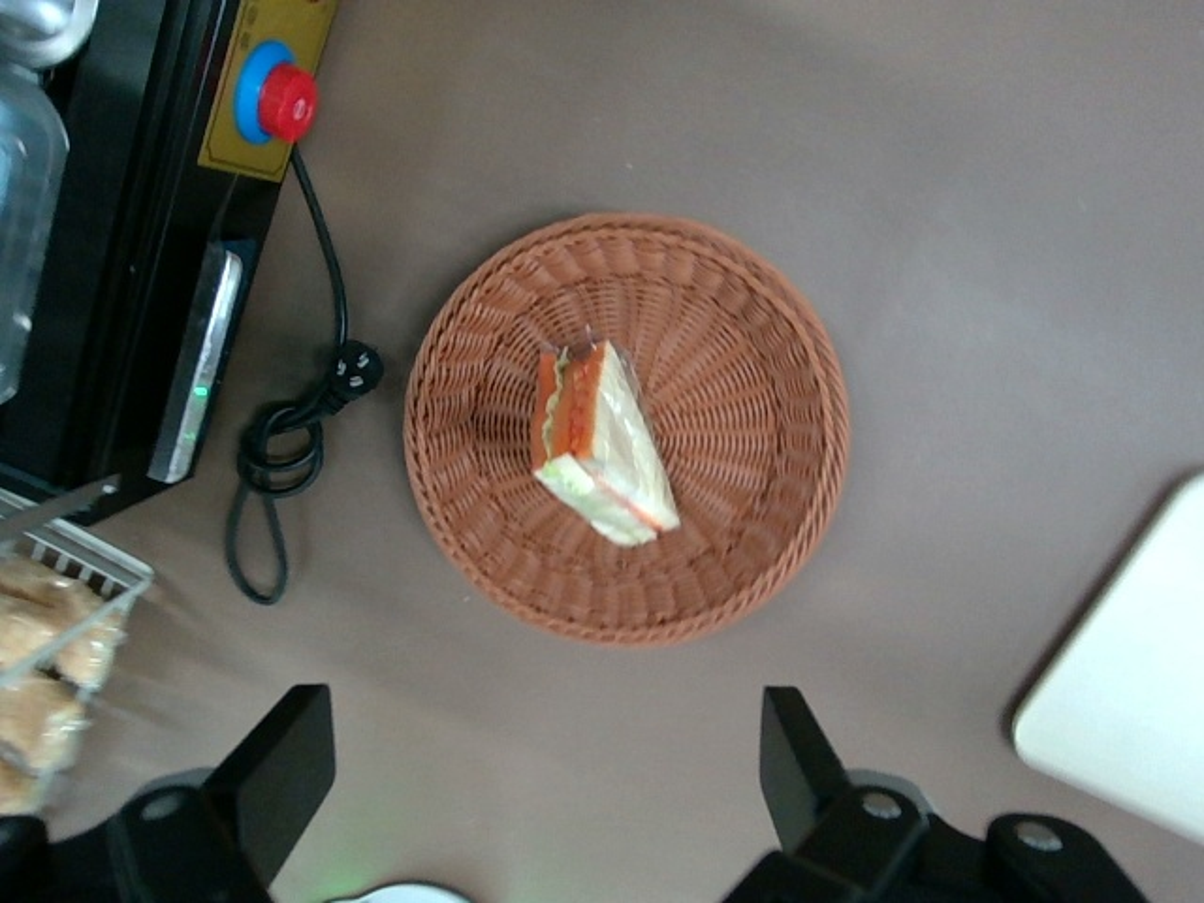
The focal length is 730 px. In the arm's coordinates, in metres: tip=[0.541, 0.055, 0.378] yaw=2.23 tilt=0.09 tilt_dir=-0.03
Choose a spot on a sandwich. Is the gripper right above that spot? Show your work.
Sandwich: at (599, 450)
Where the gripper would land: (609, 444)
Gap right in the image ≈ -0.005 m
Gap up in the image ≈ -0.001 m
Image right, in the arm's axes = (cos(yaw), sin(yaw)) = (cos(2.23), sin(2.23)) = (-0.612, 0.790)
Image up, in the arm's axes = (-sin(yaw), cos(yaw)) = (-0.790, -0.612)
Move = gap right × image right + gap up × image up = -0.005 × (-0.612, 0.790) + (-0.001) × (-0.790, -0.612) = (0.004, -0.003) m
New position = tip + move = (0.541, 0.055) + (0.004, -0.003) = (0.545, 0.052) m
Distance to move = √(0.004² + (-0.003)²) = 0.005 m
Lined up (within 0.02 m)? 0.005 < 0.02, so yes
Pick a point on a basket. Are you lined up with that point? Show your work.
Basket: at (734, 377)
Where the gripper would land: (609, 444)
Gap right in the image ≈ 0.082 m
Gap up in the image ≈ 0.028 m
Image right, in the arm's axes = (cos(yaw), sin(yaw)) = (cos(2.23), sin(2.23)) = (-0.612, 0.790)
Image up, in the arm's axes = (-sin(yaw), cos(yaw)) = (-0.790, -0.612)
Move = gap right × image right + gap up × image up = 0.082 × (-0.612, 0.790) + 0.028 × (-0.790, -0.612) = (-0.072, 0.048) m
New position = tip + move = (0.541, 0.055) + (-0.072, 0.048) = (0.469, 0.103) m
Distance to move = √((-0.072)² + 0.048²) = 0.087 m
Lined up (within 0.02 m)? 0.087 ≥ 0.02, so no
